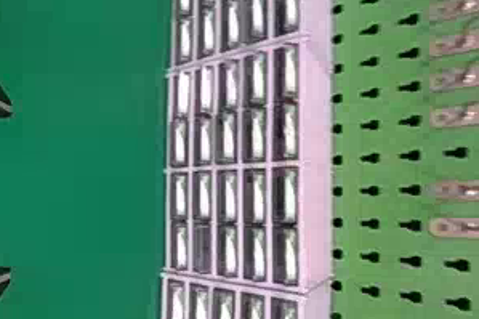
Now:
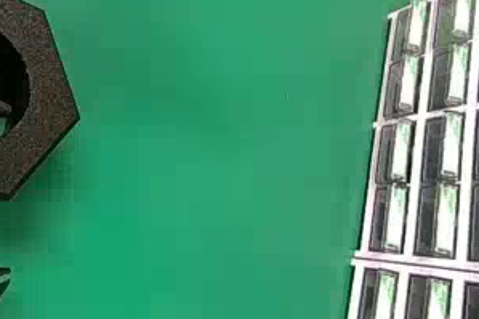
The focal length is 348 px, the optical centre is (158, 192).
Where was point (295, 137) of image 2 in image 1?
out of view
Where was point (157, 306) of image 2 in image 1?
[35, 96]
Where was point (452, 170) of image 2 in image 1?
[210, 0]
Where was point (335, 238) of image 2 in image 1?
[152, 58]
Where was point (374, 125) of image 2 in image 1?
out of view
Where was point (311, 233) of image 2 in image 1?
[134, 54]
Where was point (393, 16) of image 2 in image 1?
out of view
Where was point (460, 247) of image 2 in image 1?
[216, 46]
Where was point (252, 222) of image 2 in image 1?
[90, 43]
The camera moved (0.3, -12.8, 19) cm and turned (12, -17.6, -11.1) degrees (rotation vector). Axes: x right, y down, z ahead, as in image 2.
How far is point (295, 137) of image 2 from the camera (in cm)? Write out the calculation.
Same point in image 1: out of view, so can't triangulate
Estimated depth: about 35.7 cm
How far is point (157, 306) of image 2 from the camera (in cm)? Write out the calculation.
Same point in image 1: (35, 96)
Lens distortion: small
Without the rotation = (35, 96) rotated by (-12, 17.6, 11.1) degrees = (161, 164)
Parallax in y = 164 - 306 = -142 px
Pixels from centre = 164 - 192 = -28 px
Depth = (focal length * move down - pixels from centre * move ahead) / parallax = (348 * (-12.8) - (-28) * 19) / (-142) = (-4454.4 - (-532)) / (-142) = -3922.4 / (-142) = 27.6 cm
